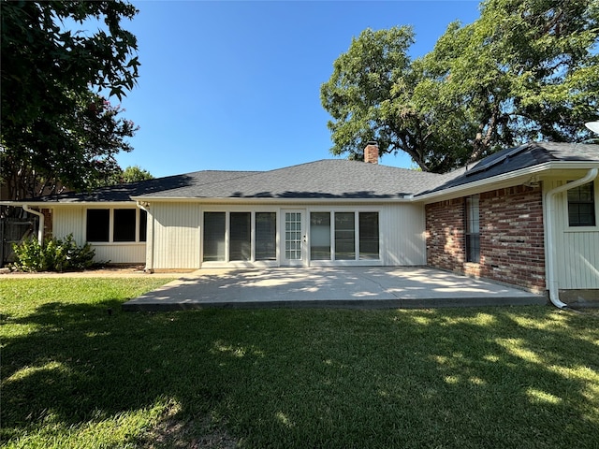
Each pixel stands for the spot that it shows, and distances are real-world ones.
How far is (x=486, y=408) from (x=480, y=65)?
58.2 ft

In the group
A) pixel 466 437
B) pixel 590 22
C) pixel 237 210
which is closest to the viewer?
pixel 466 437

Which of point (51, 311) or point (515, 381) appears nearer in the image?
point (515, 381)

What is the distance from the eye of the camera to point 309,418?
6.92 ft

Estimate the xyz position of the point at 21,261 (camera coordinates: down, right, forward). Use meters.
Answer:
(1.26, -9.44, 9.26)

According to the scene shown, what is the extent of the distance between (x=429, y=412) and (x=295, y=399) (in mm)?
1084

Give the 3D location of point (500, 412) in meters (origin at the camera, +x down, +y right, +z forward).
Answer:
(1.51, 1.60, 2.17)

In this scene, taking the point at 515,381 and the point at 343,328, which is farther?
the point at 343,328

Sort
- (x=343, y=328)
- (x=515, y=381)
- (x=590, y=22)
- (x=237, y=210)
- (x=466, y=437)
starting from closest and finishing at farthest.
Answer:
(x=466, y=437) < (x=515, y=381) < (x=343, y=328) < (x=237, y=210) < (x=590, y=22)

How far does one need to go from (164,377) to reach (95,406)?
55 cm

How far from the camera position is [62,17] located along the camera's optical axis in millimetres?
2656

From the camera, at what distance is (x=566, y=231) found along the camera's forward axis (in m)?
5.36

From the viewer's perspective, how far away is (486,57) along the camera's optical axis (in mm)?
14281

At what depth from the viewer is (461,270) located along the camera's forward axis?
7727 mm

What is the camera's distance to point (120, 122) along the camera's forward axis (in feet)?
51.7

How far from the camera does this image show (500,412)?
2174 mm

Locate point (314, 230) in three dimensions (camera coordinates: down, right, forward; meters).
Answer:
(0.21, 0.54, 9.59)

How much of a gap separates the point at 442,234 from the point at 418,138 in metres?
14.7

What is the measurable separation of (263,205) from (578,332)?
25.8ft

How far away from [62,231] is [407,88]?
21.4 m

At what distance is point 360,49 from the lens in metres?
20.4

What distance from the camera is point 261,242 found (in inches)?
371

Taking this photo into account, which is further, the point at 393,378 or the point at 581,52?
the point at 581,52
